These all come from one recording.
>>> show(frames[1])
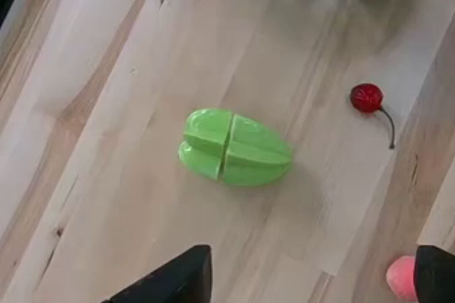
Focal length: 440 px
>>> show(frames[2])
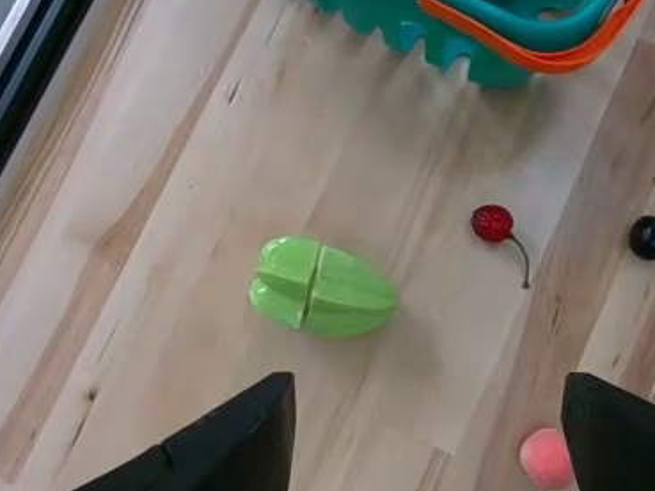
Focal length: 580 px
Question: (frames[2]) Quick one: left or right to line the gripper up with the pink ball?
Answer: right

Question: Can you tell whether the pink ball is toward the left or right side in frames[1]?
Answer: right

